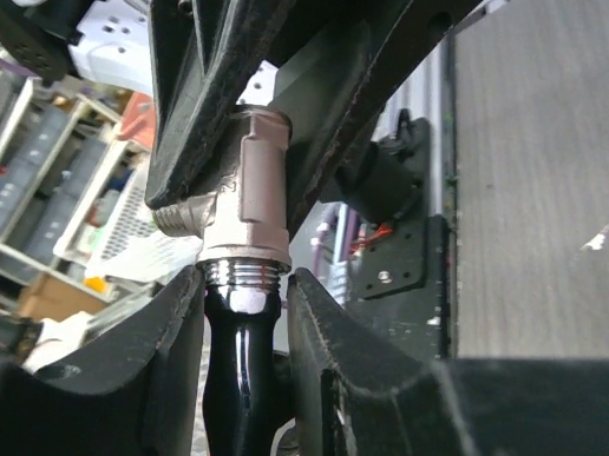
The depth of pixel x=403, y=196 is 475 mm.
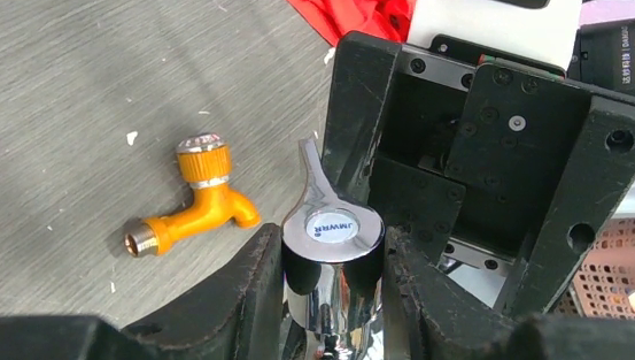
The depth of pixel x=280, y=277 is 122 mm.
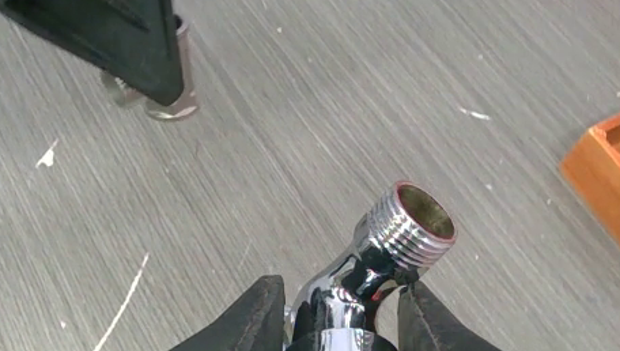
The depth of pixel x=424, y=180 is 395 mm.
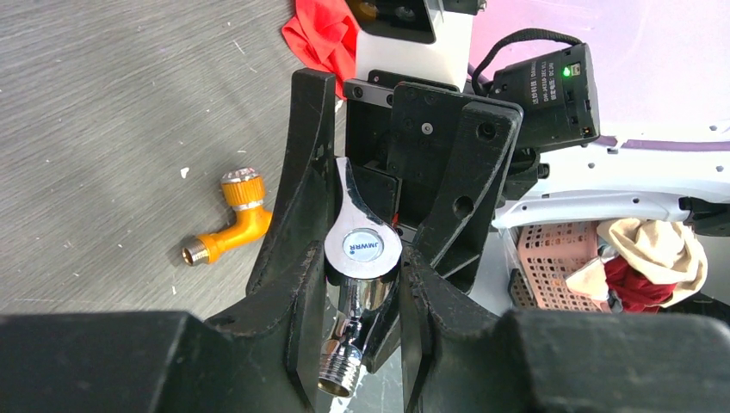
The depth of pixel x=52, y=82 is 274 mm.
